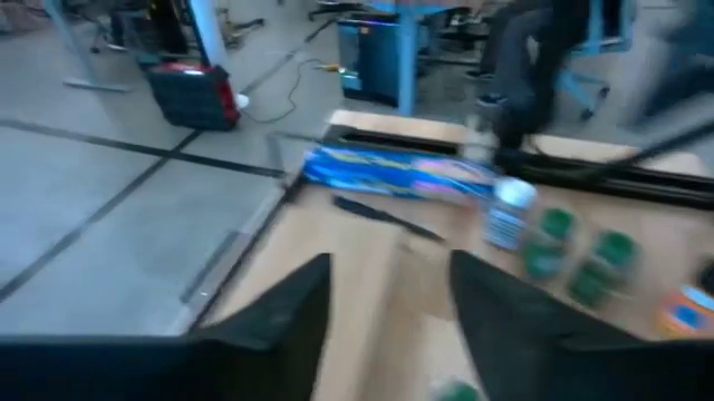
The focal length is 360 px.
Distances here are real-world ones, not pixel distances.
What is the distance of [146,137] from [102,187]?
52.9cm

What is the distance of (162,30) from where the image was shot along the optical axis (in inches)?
122.25

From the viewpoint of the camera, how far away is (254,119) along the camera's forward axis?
2.54m

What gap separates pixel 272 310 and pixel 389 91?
267.8 centimetres

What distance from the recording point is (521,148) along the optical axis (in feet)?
2.15

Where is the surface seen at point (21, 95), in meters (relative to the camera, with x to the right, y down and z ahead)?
(-2.873, -0.925, 3.043)

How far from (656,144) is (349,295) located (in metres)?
0.55

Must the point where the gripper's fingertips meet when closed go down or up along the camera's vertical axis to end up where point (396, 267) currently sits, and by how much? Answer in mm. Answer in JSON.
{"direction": "down", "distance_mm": 69}

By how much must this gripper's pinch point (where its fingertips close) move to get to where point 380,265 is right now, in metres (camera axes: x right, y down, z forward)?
(0.019, 0.065, 0.382)

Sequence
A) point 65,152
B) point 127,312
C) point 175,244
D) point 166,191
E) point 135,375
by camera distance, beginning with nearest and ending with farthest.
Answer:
point 135,375 < point 127,312 < point 175,244 < point 166,191 < point 65,152

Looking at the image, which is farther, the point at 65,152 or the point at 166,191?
the point at 65,152

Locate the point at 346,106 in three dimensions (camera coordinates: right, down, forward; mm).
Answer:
(-95, -714, 2648)

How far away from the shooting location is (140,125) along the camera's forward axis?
2578mm

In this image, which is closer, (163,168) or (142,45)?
(163,168)

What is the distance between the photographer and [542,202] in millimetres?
633

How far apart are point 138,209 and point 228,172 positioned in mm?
500

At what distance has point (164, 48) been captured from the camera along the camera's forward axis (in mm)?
3182

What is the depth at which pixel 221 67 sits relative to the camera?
7.623ft

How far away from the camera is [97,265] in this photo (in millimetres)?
1627

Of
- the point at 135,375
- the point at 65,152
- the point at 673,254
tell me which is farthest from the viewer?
the point at 65,152

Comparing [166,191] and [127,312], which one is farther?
[166,191]

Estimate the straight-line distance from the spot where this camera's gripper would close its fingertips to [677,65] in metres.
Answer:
0.27

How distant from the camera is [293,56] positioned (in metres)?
3.41

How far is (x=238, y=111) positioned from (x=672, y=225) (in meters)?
2.48

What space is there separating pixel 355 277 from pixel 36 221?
7.205 feet

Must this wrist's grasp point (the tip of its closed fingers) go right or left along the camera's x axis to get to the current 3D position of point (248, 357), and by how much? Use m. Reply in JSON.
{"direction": "left", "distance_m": 0.023}

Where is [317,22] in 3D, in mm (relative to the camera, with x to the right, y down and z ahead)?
(-486, -2094, 4153)
